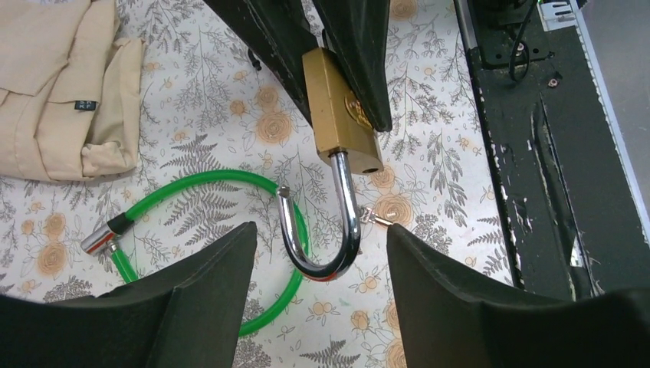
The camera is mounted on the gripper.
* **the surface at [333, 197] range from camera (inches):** 14.5
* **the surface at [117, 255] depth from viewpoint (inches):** 14.8
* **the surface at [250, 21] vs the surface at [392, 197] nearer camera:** surface at [250, 21]
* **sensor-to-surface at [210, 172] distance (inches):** 15.2
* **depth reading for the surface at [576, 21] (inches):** 14.7
